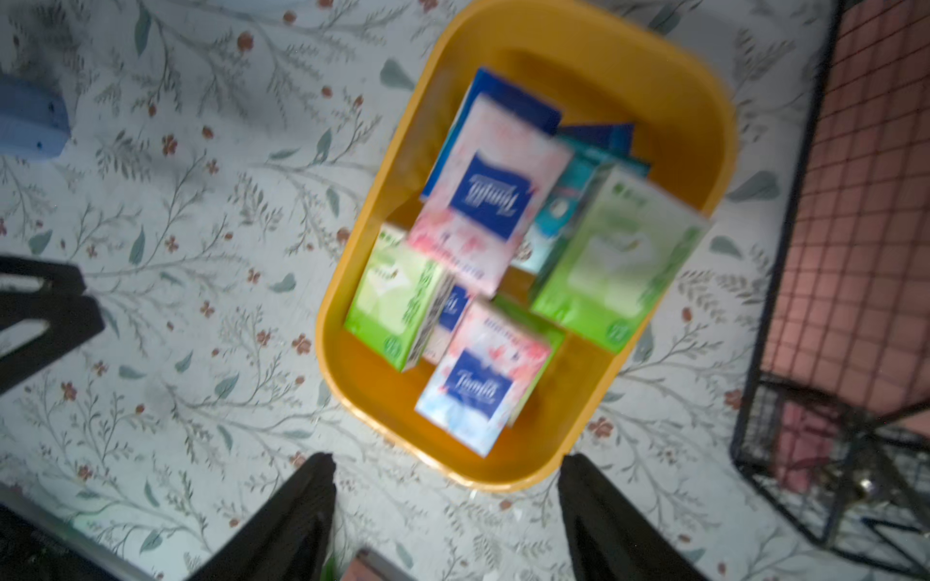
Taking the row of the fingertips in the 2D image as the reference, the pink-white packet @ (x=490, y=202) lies above it.
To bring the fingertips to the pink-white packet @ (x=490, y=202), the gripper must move 1.8 centimeters right, 5.1 centimeters up and 9.6 centimeters forward.
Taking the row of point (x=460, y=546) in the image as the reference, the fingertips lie above it.
